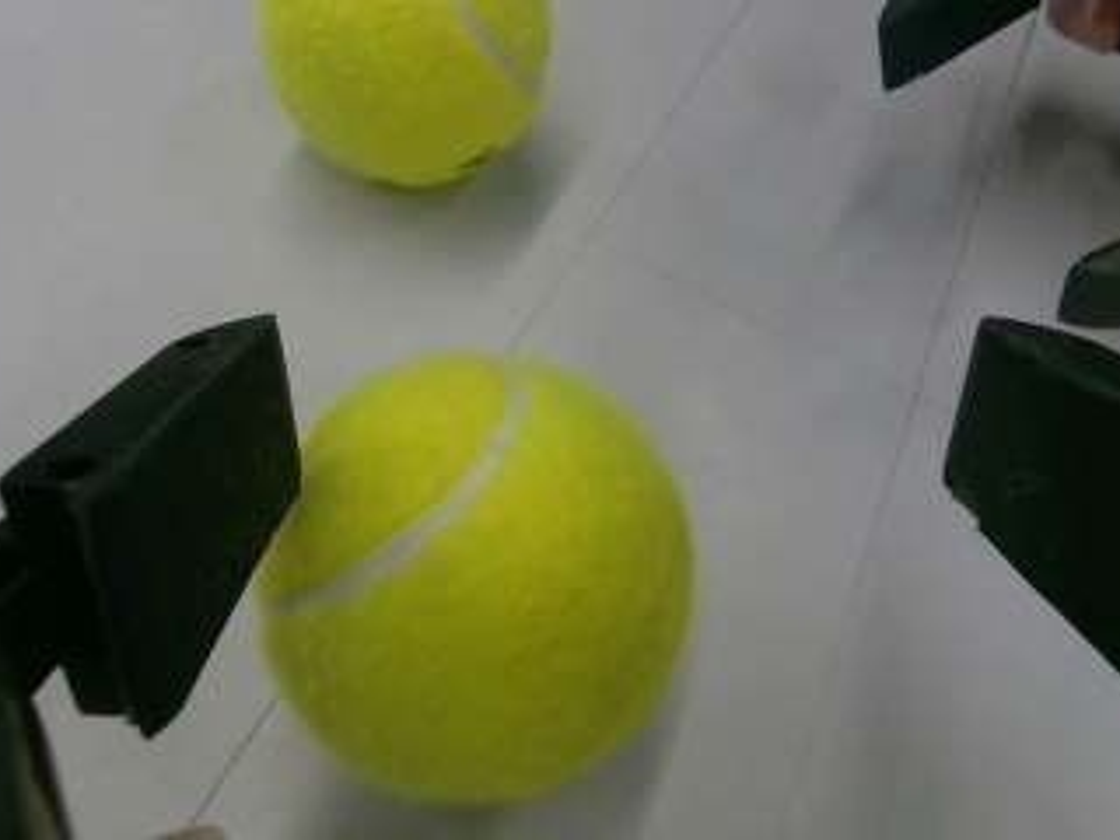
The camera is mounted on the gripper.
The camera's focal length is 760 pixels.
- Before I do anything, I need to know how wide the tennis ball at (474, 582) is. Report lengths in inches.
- approx. 2.2 inches
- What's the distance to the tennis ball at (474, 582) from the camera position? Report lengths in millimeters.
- approx. 90 millimeters
